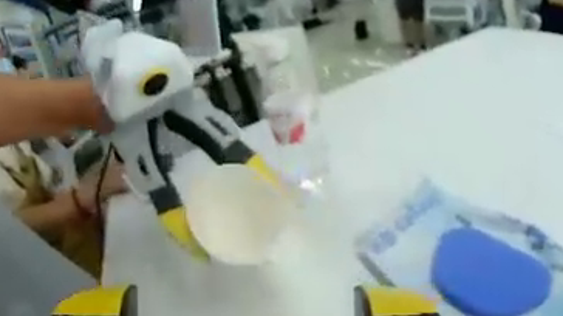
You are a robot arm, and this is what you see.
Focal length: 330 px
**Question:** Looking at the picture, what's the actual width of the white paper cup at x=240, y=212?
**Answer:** Approx. 2.8 in.

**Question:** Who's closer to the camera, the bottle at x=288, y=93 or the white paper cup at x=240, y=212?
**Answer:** The white paper cup.

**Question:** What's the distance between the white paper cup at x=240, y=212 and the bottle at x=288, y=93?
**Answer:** Approx. 6.7 in.

